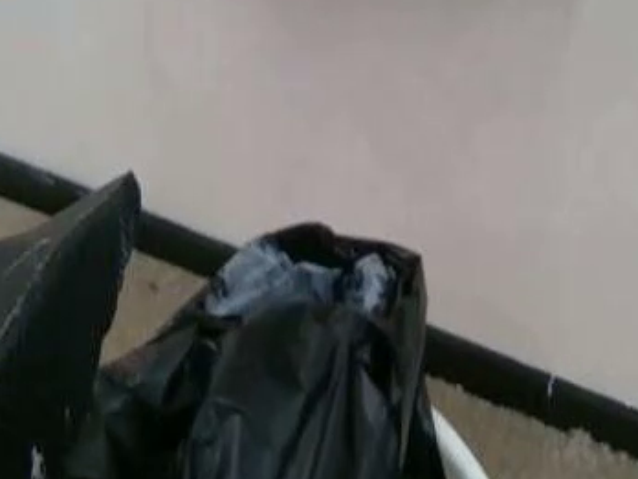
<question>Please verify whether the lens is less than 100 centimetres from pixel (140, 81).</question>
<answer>Yes</answer>
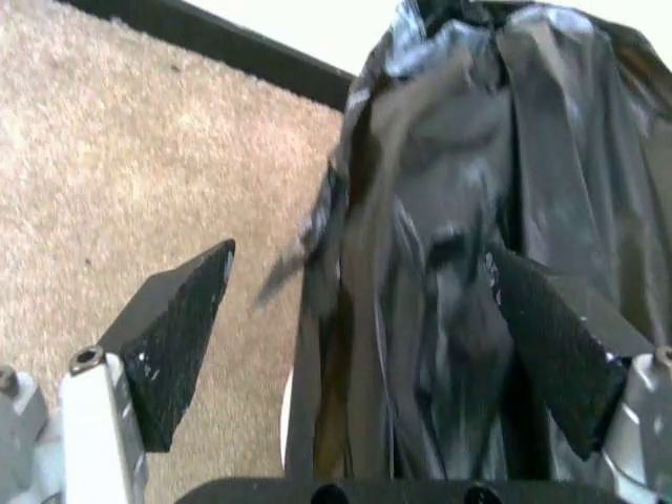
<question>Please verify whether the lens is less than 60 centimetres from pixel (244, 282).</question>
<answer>Yes</answer>
